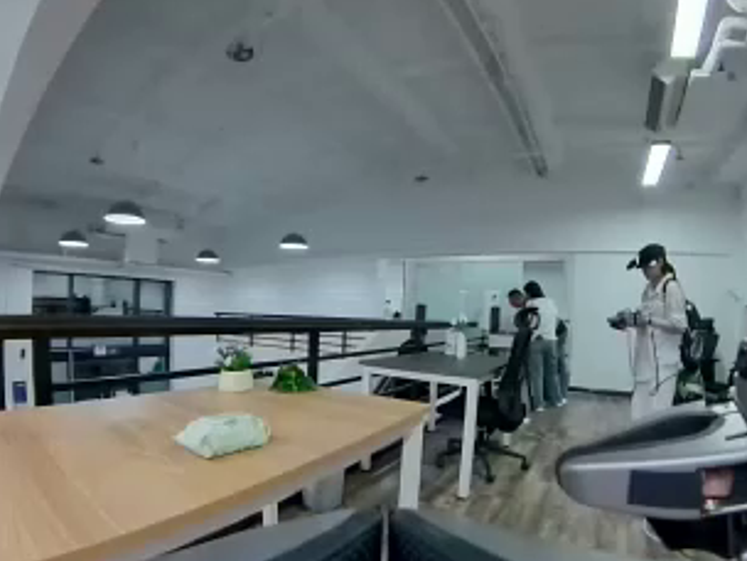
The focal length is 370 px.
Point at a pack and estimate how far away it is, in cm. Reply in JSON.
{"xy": [224, 431], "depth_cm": 71.4}
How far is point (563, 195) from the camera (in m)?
5.18
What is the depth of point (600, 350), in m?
5.02
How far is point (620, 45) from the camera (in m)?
2.42
